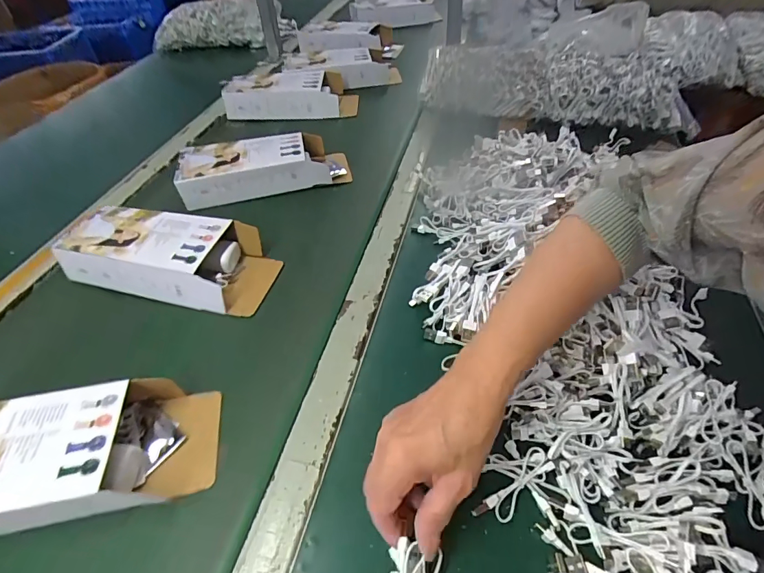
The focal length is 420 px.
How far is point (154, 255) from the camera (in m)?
0.494
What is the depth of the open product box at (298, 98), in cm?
85.4
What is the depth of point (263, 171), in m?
0.630
